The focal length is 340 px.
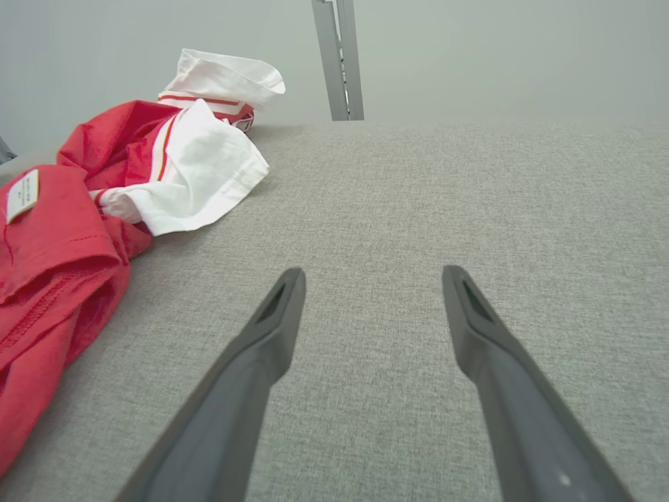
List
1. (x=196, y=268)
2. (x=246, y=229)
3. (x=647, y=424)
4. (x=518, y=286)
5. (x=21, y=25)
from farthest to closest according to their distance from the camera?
(x=21, y=25)
(x=246, y=229)
(x=196, y=268)
(x=518, y=286)
(x=647, y=424)

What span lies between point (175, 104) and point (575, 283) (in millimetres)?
355

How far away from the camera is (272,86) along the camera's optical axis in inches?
14.71

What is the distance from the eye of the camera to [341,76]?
0.705 metres

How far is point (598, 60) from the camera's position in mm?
573

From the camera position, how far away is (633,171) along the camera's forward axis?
0.245m

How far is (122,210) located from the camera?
0.231 metres

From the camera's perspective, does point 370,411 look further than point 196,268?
No

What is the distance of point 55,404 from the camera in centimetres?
18.4

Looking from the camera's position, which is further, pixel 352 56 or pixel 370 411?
pixel 352 56

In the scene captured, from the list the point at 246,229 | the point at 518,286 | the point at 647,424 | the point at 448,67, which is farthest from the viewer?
the point at 448,67

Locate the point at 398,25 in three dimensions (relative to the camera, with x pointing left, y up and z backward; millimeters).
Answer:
(-118, 418, -621)

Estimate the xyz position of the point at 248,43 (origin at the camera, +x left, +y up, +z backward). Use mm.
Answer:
(175, 423, -705)

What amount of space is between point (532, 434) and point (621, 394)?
0.122m

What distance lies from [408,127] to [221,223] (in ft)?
0.743

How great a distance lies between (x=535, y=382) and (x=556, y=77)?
0.752 metres

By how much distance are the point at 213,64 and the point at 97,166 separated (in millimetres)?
141

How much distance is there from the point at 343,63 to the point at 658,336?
2.283ft

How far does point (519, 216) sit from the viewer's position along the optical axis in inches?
8.78

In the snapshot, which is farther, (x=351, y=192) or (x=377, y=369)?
(x=351, y=192)

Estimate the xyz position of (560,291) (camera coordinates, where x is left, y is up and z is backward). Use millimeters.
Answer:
(-122, -22, -176)

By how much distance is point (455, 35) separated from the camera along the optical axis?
60.8 cm

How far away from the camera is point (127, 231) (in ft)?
0.748
